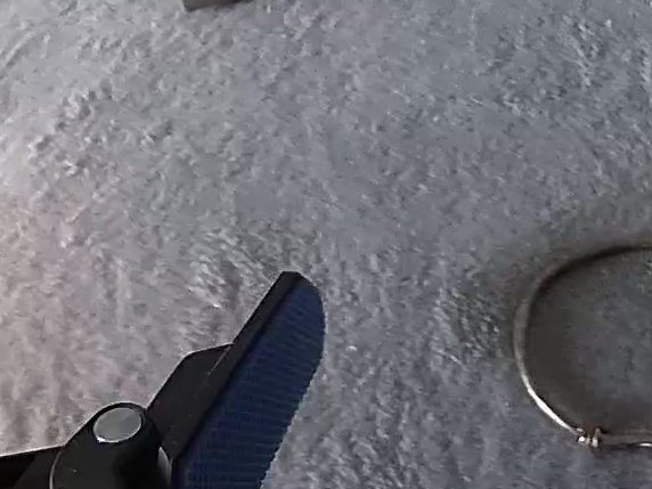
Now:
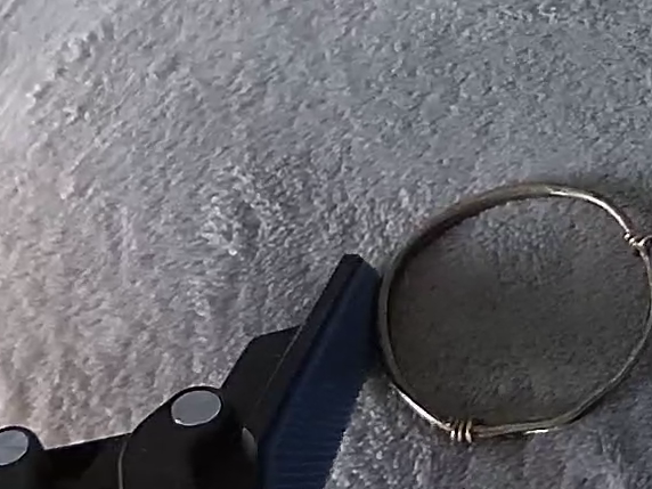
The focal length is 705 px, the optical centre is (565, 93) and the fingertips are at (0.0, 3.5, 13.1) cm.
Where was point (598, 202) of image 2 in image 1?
[551, 280]
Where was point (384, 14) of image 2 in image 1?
[363, 95]
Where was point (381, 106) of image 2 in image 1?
[357, 181]
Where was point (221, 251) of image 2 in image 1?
[206, 303]
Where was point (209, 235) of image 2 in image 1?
[196, 289]
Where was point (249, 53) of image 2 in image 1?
[238, 124]
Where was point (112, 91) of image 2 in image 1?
[110, 149]
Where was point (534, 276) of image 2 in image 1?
[492, 343]
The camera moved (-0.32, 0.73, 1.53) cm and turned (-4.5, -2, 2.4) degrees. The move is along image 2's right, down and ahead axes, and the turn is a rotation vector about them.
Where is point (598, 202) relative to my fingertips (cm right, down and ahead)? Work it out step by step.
In image 1: (551, 280)
Lens distortion: too large to triangulate
Estimated depth ~ 12.9 cm
Right of the camera = (x - centre x) * depth / focal length = (598 - 565) * 12.9 / 705 = 0.6 cm
Down from the camera = (y - centre y) * depth / focal length = (202 - 93) * 12.9 / 705 = 2.0 cm
Offset = (right, down, depth) - fingertips = (0.6, 2.0, 12.9) - (0.0, 3.5, 13.1) = (0.6, -1.5, -0.2) cm
Between the fingers? maybe
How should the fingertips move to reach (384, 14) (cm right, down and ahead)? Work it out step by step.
In image 1: (363, 95)
Lens distortion: too large to triangulate
Estimated depth ~ 15.8 cm
Right of the camera = (x - centre x) * depth / focal length = (384 - 565) * 15.8 / 705 = -4.1 cm
Down from the camera = (y - centre y) * depth / focal length = (14 - 93) * 15.8 / 705 = -1.8 cm
Offset = (right, down, depth) - fingertips = (-4.1, -1.8, 15.8) - (0.0, 3.5, 13.1) = (-4.1, -5.3, 2.7) cm
Between the fingers? no
